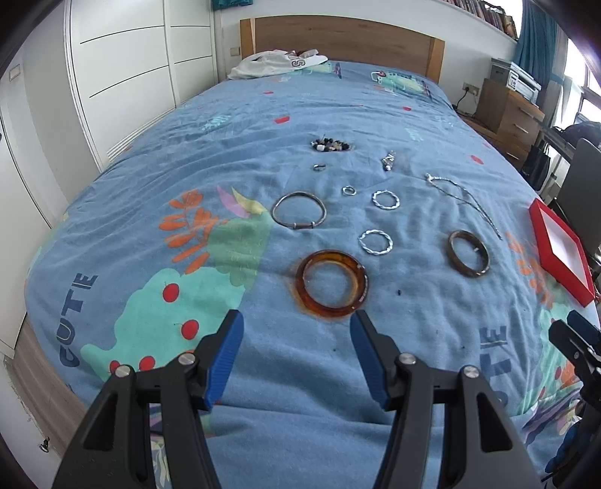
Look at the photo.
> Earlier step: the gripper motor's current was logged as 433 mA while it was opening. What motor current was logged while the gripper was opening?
433 mA
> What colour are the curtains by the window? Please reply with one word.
Blue
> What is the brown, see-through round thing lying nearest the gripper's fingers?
It looks like a translucent brown bangle.
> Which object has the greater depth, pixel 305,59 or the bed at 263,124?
pixel 305,59
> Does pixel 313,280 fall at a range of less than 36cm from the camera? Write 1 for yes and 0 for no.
1
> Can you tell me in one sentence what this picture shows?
Bangles, rings and other jewellery are spread out on a patterned bedspread in a bedroom, with black gripper fingers reaching in from the bottom.
